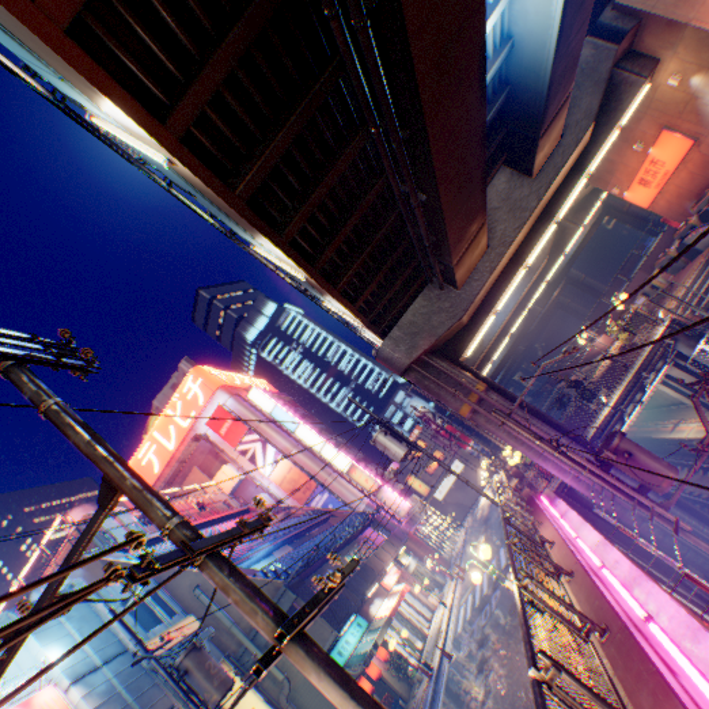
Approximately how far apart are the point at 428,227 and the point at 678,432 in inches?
980

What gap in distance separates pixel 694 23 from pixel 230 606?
30747 millimetres

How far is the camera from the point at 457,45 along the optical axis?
7.80m

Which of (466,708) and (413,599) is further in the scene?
(413,599)

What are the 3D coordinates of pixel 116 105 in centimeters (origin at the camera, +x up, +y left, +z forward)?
(296, 282, 535)

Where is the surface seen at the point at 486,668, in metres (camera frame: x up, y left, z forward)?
(-9.84, -4.16, 13.21)

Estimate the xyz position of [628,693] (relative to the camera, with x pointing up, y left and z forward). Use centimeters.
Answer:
(-369, -298, 453)

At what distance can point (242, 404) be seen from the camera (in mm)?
45768

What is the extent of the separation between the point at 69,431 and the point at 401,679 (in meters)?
23.0

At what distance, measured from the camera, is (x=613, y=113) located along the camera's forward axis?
18615 mm

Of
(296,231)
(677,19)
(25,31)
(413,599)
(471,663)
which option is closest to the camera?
(25,31)

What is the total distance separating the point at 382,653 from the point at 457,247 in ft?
63.3

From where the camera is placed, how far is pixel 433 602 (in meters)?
29.5

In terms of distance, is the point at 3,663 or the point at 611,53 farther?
the point at 611,53

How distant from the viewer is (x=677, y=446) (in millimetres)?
28306

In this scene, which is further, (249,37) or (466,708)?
(466,708)

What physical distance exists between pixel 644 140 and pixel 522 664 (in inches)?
983

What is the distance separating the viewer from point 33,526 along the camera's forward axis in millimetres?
64957

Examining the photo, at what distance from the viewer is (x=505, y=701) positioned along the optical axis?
10473mm

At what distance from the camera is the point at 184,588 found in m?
20.6

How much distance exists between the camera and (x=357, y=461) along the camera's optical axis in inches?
2220

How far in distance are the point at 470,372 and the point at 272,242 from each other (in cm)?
1195

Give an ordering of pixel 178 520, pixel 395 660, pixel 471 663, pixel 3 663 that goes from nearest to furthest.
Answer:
pixel 178 520
pixel 3 663
pixel 471 663
pixel 395 660
